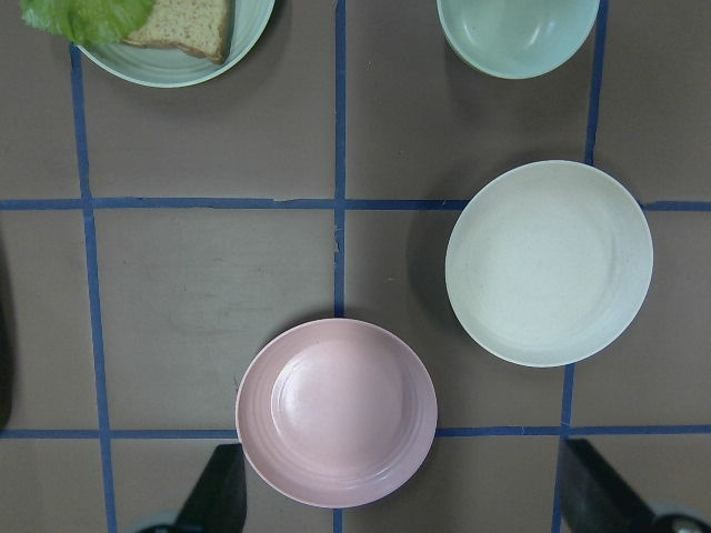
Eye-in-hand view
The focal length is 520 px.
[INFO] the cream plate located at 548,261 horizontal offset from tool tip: right by 0.174 m
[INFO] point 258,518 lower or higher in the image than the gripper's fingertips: lower
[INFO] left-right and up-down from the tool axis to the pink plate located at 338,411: left by 0.036 m / down by 0.134 m
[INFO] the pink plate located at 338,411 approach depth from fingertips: 0.365 m
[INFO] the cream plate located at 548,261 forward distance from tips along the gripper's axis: 0.360 m
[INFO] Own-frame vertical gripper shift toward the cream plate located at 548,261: up
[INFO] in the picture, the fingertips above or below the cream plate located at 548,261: below
